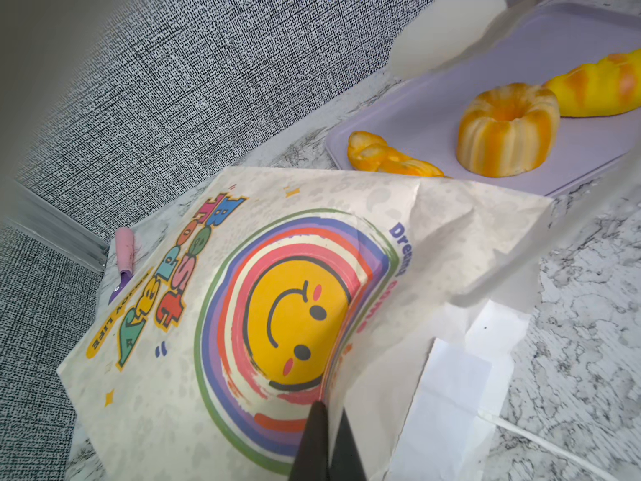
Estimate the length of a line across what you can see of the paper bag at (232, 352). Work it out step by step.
True span ~ 19.8 cm
Opposite edges: (112, 480), (400, 176)
Span in the image = sqrt((400 - 112)**2 + (480 - 176)**2) = 419 px
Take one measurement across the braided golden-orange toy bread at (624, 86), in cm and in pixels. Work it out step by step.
True span ~ 5.5 cm
Opposite edges: (613, 54), (633, 109)
Span in the image = sqrt((633 - 613)**2 + (109 - 54)**2) = 59 px
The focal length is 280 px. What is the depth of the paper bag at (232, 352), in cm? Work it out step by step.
Distance from the camera = focal length * true span / span in the image = 280 * 19.8 / 419 = 13.2 cm
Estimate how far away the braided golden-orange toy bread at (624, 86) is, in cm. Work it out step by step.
Distance from the camera = focal length * true span / span in the image = 280 * 5.5 / 59 = 26.1 cm
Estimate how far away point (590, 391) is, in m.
0.181
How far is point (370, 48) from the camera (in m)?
0.501
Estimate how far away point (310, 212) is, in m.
0.153
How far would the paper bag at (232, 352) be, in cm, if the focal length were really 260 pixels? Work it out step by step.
Distance from the camera = focal length * true span / span in the image = 260 * 19.8 / 419 = 12.3 cm
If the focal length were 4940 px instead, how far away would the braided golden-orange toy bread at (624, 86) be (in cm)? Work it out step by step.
Distance from the camera = focal length * true span / span in the image = 4940 * 5.5 / 59 = 460.5 cm
